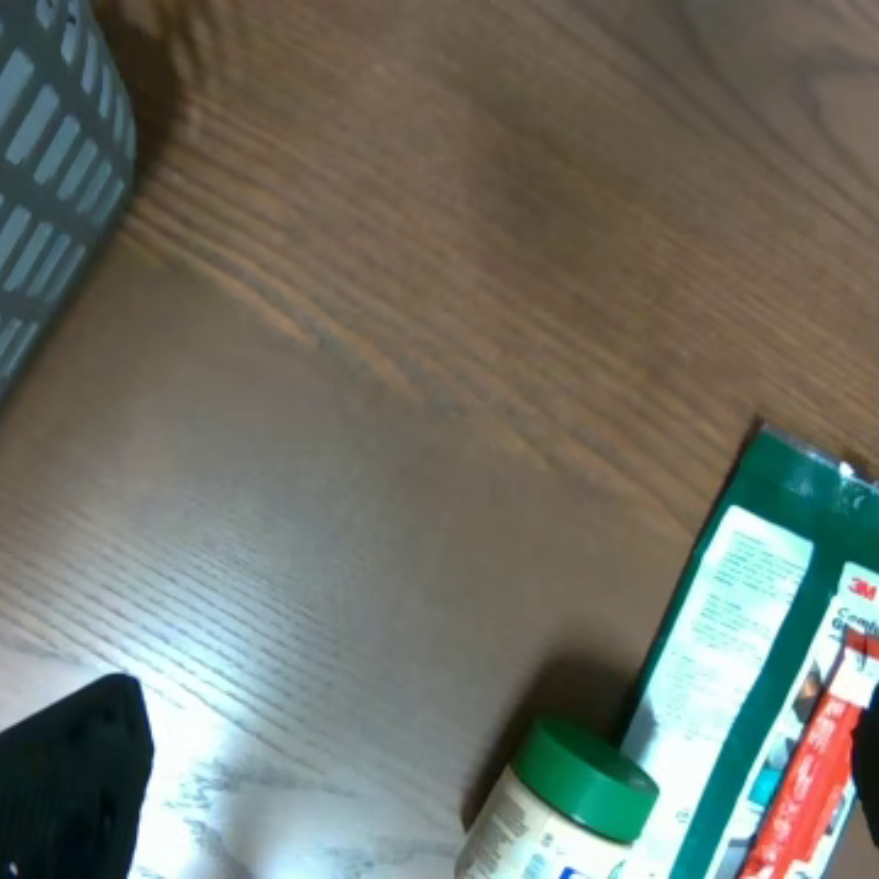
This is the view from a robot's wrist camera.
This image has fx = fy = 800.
<question>up or down, end-effector frame, gripper line to the round green plastic lid at (575, 770), how far</question>
<answer>Down 8.1 inches</answer>
<question>How big is the gap between the gripper tips and the jar at (565, 816)?</question>
<answer>10.9 inches</answer>
<question>Going 10 inches along the direction the fingers point: short of the round green plastic lid at (575, 770) still?</question>
<answer>No</answer>
<question>Relative to the gripper, how far over to the left or right is the round green plastic lid at (575, 770)?</question>
<answer>Right 1.4 inches</answer>
